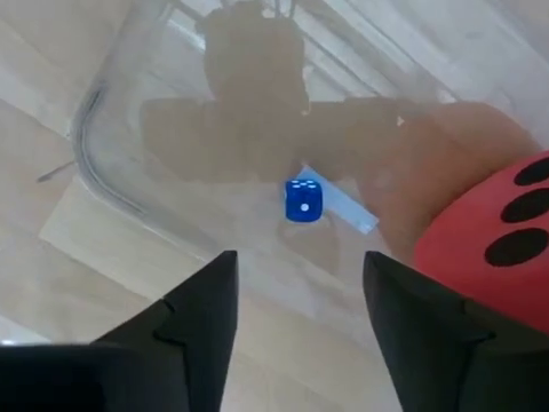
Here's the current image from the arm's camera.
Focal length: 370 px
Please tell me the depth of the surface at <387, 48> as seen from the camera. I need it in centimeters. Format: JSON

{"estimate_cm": 14.0}

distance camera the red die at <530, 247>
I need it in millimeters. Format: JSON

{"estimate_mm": 101}

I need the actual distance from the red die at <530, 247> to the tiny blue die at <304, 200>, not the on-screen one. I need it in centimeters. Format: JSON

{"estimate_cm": 7.9}

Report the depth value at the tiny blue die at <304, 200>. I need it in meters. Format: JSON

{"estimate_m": 0.154}

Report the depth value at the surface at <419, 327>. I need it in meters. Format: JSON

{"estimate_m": 0.076}

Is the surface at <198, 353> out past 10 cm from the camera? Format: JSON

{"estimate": false}

